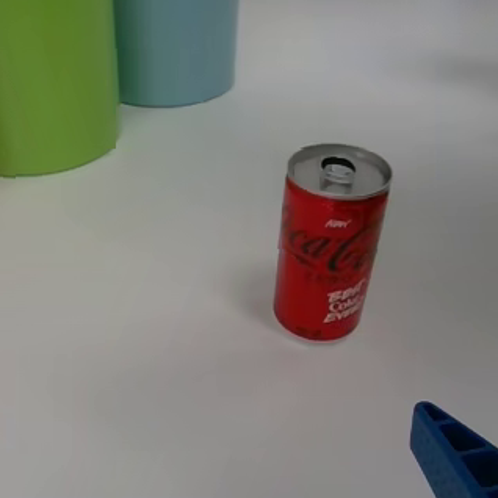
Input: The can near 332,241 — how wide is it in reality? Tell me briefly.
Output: About 2.0 inches.
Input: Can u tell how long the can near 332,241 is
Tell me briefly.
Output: I'd put the can near 332,241 at 4.3 inches.
